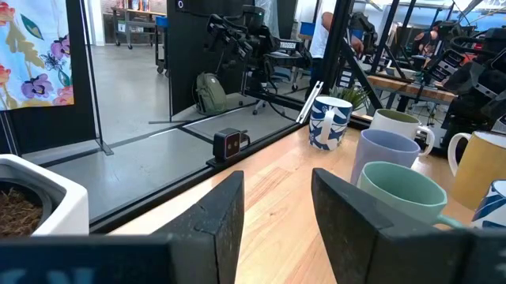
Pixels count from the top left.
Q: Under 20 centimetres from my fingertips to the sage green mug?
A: No
